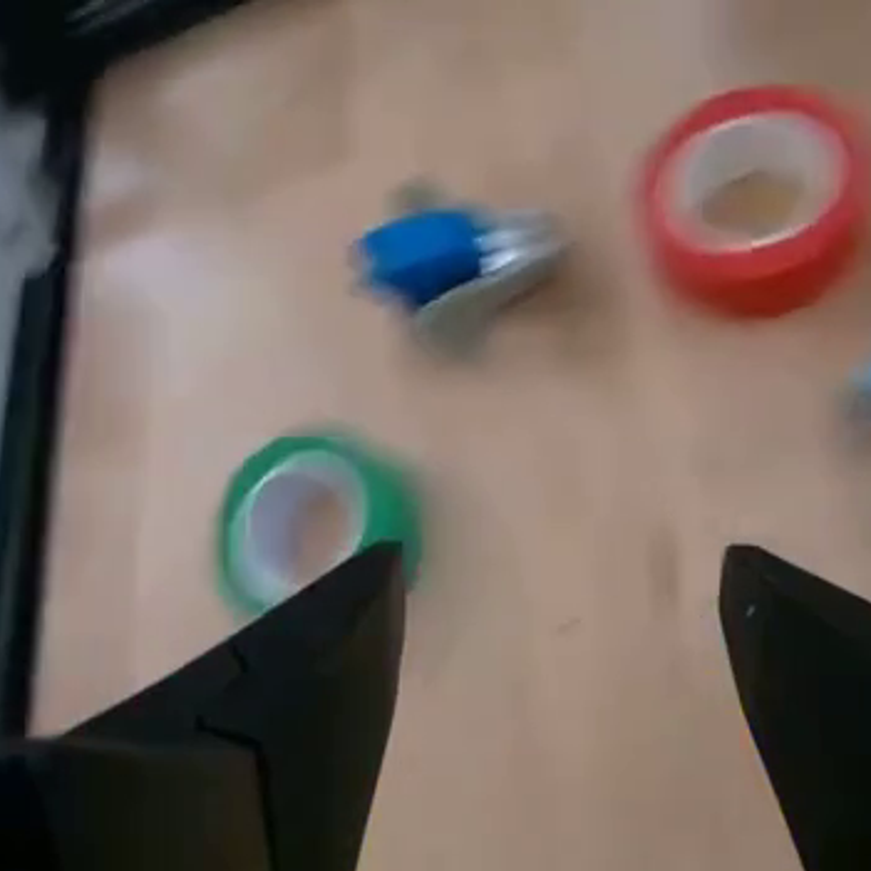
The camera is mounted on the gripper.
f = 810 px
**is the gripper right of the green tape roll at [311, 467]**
Yep.

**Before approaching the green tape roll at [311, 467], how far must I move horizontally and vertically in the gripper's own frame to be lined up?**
Left: 6.7 cm, then down: 3.6 cm.

